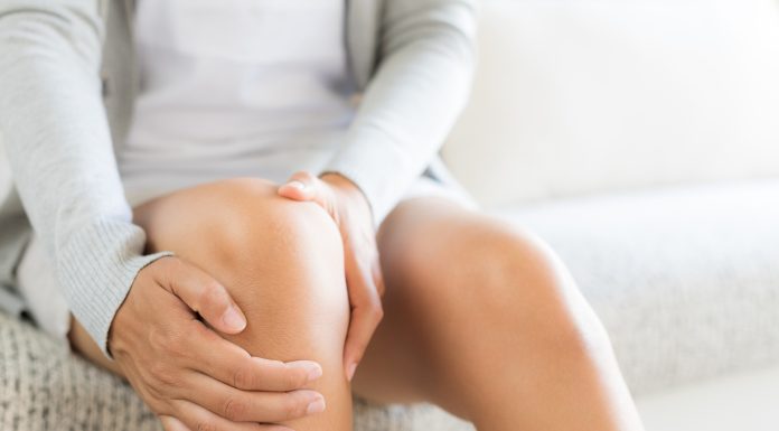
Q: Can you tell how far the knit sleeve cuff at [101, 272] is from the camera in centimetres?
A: Roughly 88.3 centimetres.
